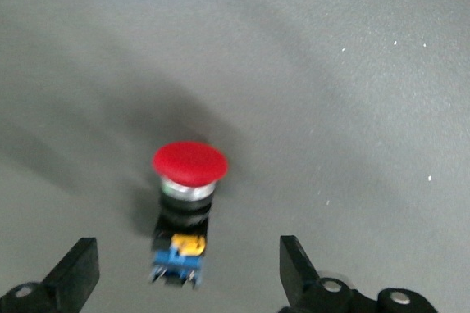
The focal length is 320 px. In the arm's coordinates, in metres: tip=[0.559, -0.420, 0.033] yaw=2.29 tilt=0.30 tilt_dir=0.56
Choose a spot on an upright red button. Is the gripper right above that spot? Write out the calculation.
Upright red button: pixel (189, 176)
Where the gripper would land: (191, 249)
Offset right in the picture ≈ 0.000 m
Offset up in the picture ≈ 0.043 m
Picture right, in the arm's axes = (cos(yaw), sin(yaw)) = (cos(2.29), sin(2.29)) = (-0.659, 0.752)
Picture up, in the arm's axes = (-sin(yaw), cos(yaw)) = (-0.752, -0.659)
Move = offset right · picture right + offset up · picture up = 0.000 · (-0.659, 0.752) + 0.043 · (-0.752, -0.659) = (-0.032, -0.028) m
Target = tip + move = (0.559, -0.420) + (-0.032, -0.028) = (0.527, -0.448) m
Distance to move = √((-0.032)² + (-0.028)²) = 0.043 m
Lined up (within 0.02 m)? 0.043 ≥ 0.02, so no
